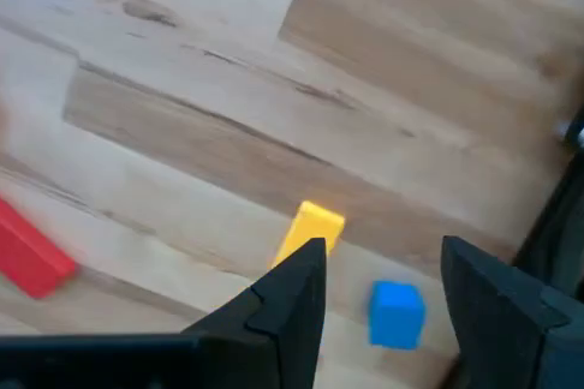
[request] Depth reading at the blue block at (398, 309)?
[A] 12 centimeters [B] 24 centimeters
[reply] B
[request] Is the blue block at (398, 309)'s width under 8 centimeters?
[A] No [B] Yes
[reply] B
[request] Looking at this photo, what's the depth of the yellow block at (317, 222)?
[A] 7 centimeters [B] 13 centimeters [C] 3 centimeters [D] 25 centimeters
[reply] D
